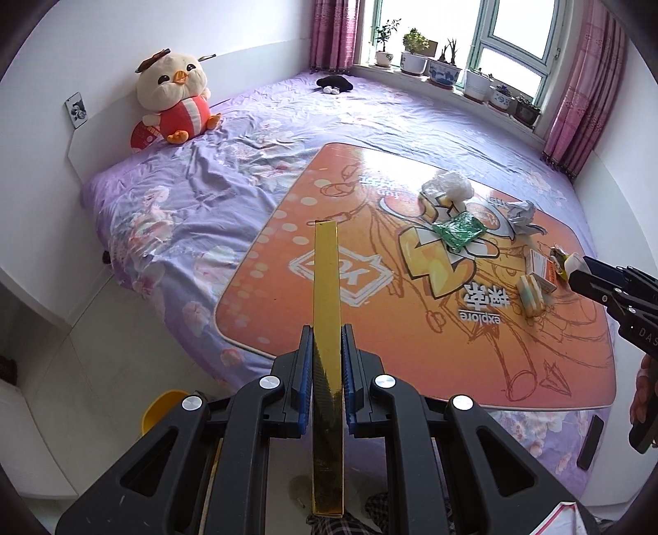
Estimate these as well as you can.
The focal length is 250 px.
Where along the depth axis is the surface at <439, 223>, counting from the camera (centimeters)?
29.7 centimeters
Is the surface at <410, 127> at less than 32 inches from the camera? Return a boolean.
False
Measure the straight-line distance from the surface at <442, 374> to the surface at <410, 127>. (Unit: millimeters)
1247 millimeters
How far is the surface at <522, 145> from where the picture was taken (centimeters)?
115.9 centimeters
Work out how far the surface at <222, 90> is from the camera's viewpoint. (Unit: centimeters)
107.6 centimeters
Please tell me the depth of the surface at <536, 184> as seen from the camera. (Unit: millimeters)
944 millimeters
